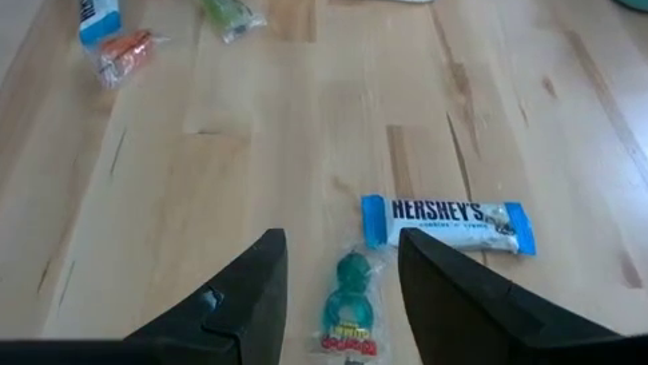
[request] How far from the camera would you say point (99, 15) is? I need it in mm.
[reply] Maybe 302 millimeters.
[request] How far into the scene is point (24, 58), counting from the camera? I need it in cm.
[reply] I'd say 29.2 centimeters.
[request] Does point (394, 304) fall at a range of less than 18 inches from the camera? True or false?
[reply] true
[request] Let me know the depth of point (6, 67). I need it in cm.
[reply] It's 28.6 centimeters away.
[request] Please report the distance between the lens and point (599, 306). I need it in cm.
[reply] Looks like 23.2 centimeters.
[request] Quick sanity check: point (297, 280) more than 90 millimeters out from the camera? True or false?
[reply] true
